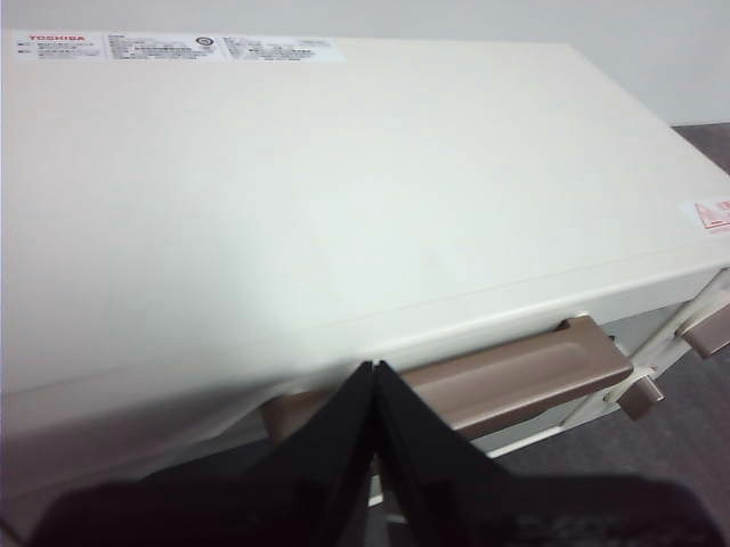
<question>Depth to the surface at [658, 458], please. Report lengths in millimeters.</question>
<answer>That's 397 millimeters.</answer>
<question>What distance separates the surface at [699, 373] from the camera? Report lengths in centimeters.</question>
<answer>46.6 centimeters, roughly.</answer>
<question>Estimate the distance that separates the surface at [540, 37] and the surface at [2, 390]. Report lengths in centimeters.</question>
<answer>It's about 61.1 centimeters.</answer>
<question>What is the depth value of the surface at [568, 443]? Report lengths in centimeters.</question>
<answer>39.0 centimeters from the camera.</answer>
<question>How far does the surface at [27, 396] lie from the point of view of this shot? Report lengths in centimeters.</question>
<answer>Roughly 12.6 centimeters.</answer>
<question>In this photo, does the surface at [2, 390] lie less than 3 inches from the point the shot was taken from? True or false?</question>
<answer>false</answer>
